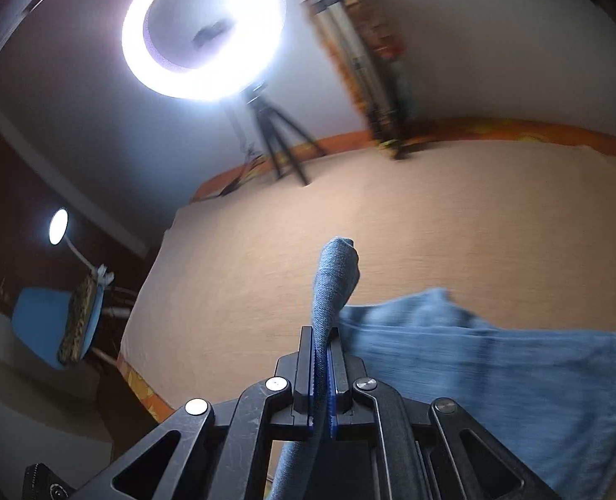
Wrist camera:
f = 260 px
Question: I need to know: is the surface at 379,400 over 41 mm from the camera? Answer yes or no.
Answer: yes

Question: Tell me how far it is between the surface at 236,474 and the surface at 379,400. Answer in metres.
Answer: ~0.047 m

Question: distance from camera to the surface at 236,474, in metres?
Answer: ~0.039 m

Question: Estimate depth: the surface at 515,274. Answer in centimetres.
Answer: ~19.9 cm

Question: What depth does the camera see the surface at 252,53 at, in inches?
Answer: ~12.0 in

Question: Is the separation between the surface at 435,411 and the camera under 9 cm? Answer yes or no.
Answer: yes

